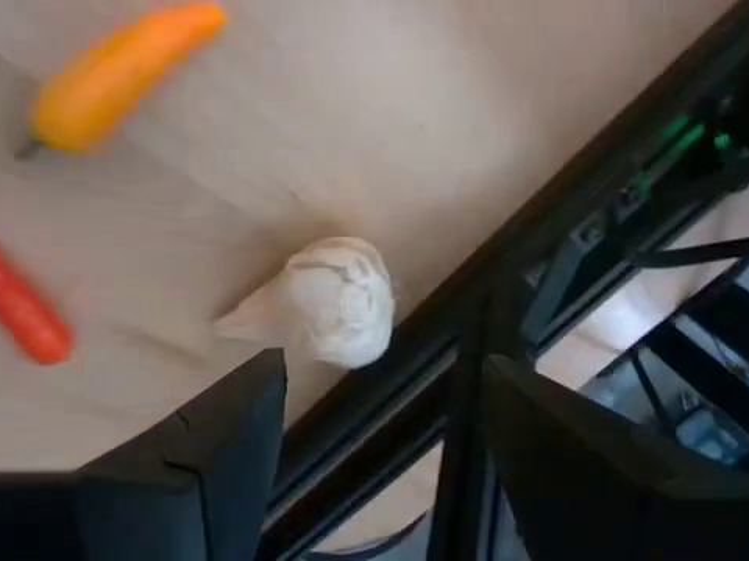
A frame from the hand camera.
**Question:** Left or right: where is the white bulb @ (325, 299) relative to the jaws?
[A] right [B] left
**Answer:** [B]

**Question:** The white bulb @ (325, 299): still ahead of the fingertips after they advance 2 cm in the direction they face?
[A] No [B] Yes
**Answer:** [B]

